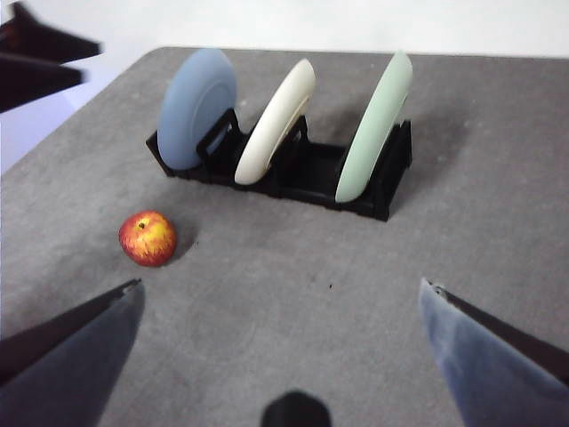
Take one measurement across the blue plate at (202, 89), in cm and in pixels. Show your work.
Physical size ~ 17.9 cm
Edges: (162, 160), (225, 56)
Apparent size = sqrt((225 - 162)**2 + (160 - 56)**2) = 122 px
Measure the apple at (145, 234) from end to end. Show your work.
Physical size ~ 8.0 cm
Edges: (128, 217), (168, 258)
Apparent size = sqrt((168 - 128)**2 + (258 - 217)**2) = 57 px
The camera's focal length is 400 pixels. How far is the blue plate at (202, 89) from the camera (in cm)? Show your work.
Distance from the camera = focal length * physical size / apparent size = 400 * 17.9 / 122 = 58.7 cm
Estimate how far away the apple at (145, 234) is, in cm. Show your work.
Distance from the camera = focal length * physical size / apparent size = 400 * 8.0 / 57 = 56.1 cm
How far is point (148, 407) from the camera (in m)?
0.444
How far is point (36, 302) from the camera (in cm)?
58.6
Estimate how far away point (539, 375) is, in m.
0.068
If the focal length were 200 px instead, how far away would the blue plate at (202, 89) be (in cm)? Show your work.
Distance from the camera = focal length * physical size / apparent size = 200 * 17.9 / 122 = 29.3 cm
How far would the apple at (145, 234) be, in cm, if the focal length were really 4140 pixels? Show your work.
Distance from the camera = focal length * physical size / apparent size = 4140 * 8.0 / 57 = 581.1 cm
